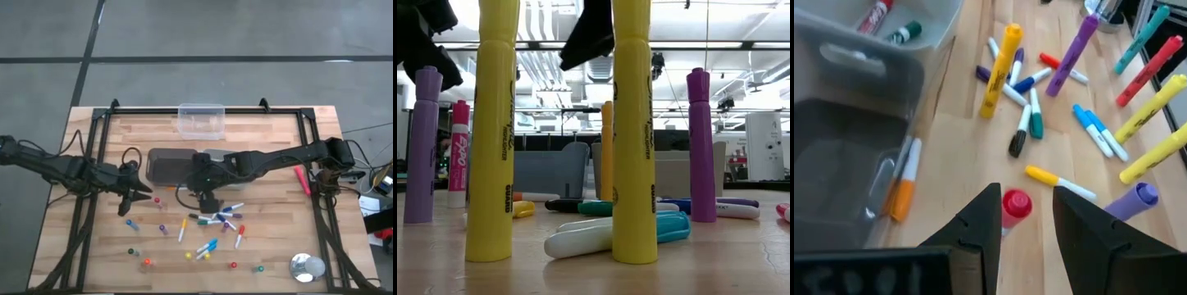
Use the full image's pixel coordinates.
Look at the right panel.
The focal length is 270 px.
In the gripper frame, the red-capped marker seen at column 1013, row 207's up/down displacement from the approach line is 0.9 inches down.
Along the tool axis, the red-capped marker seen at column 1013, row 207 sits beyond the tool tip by 1.1 inches.
